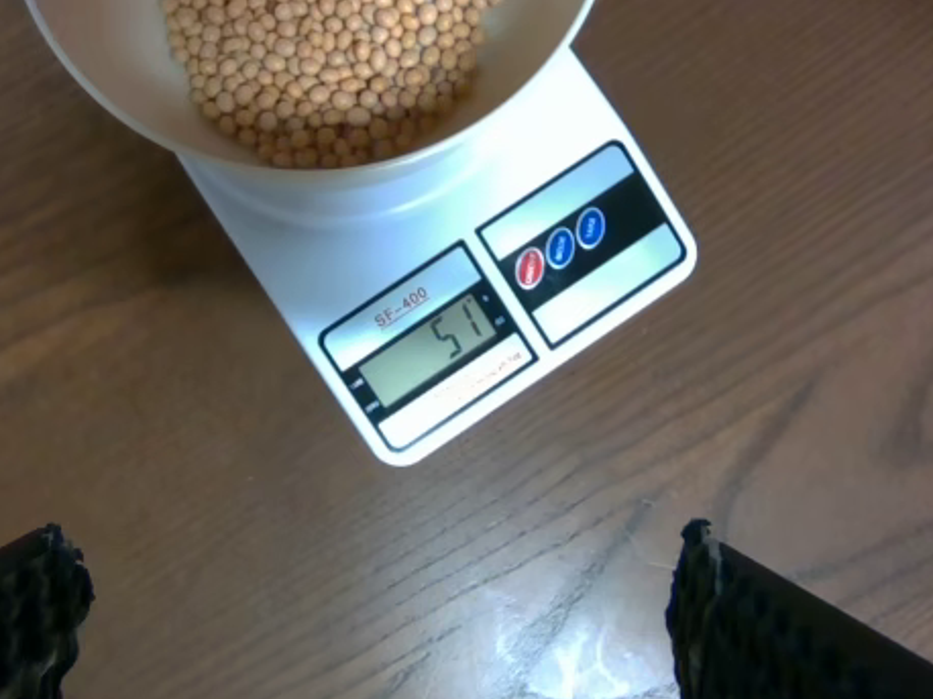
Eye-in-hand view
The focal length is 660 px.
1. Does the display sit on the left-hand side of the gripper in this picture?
no
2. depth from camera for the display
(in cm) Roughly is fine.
about 25 centimeters
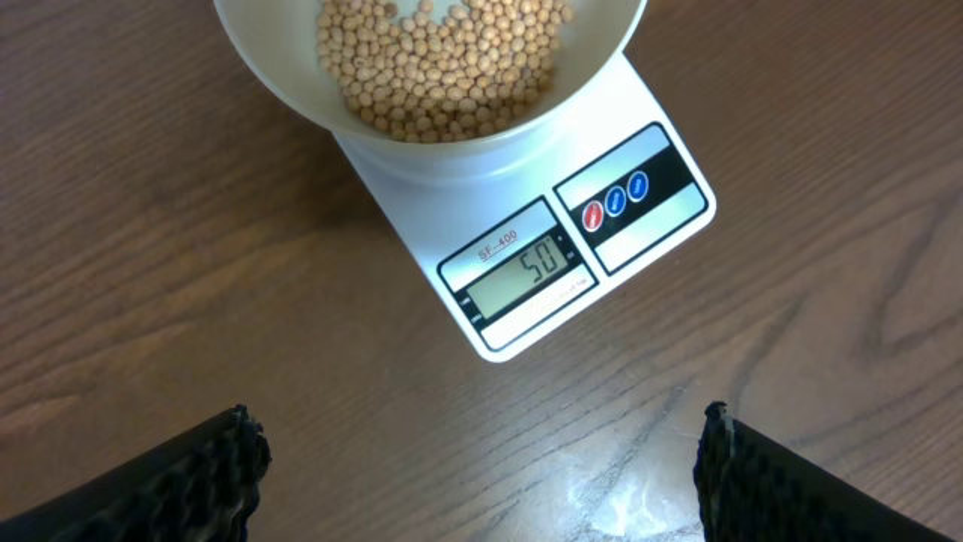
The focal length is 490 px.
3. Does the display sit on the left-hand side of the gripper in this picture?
no
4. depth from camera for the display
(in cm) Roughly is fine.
about 25 centimeters
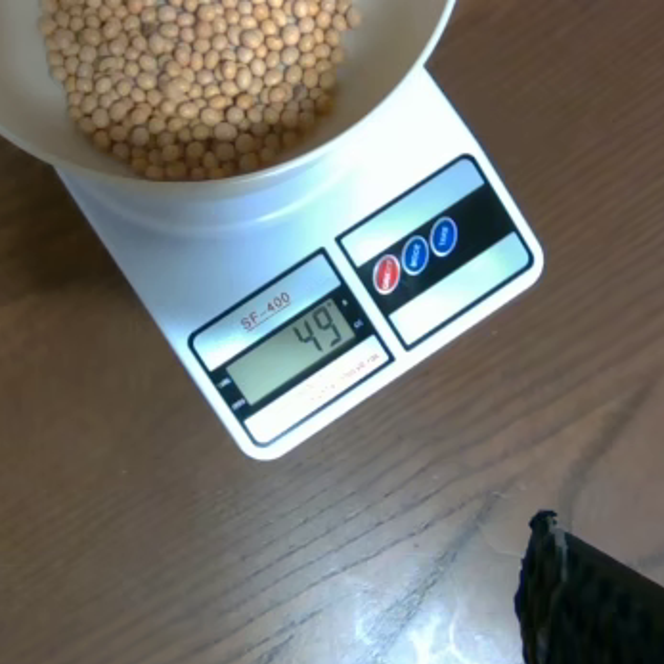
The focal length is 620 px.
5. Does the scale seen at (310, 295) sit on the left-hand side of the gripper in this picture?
no
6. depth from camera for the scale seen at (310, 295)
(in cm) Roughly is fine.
about 25 centimeters
